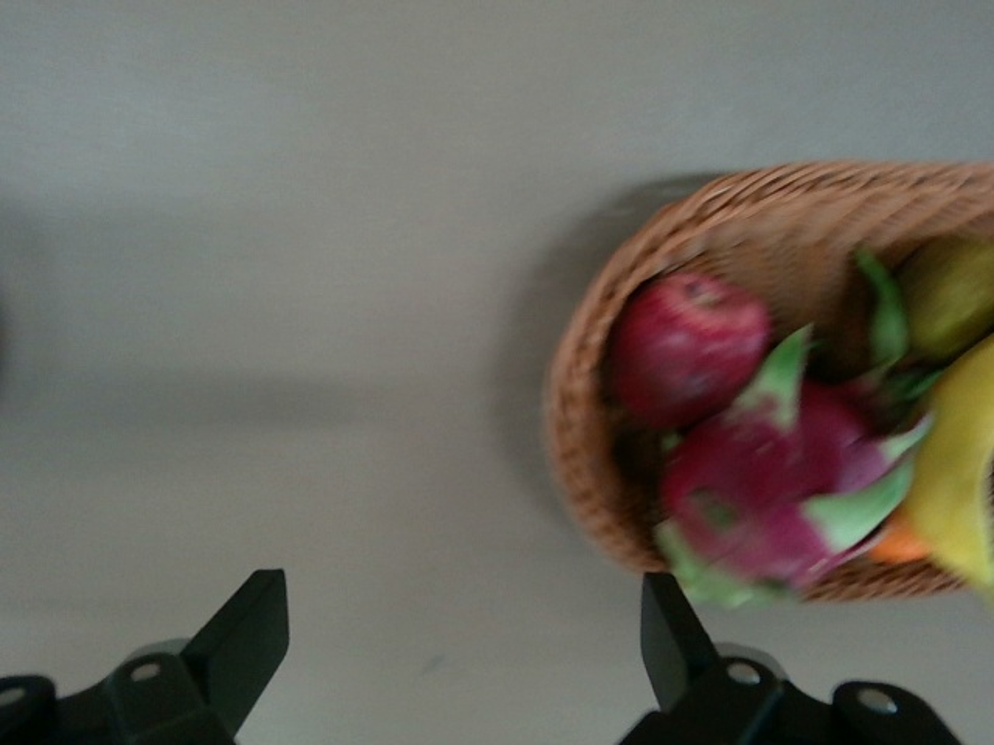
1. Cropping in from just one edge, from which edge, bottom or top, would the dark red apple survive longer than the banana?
bottom
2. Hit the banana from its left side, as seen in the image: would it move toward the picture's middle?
no
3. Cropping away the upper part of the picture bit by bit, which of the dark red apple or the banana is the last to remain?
the banana
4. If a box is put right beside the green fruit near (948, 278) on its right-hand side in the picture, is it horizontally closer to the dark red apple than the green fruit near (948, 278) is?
no
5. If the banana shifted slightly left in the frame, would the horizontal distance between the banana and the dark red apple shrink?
yes
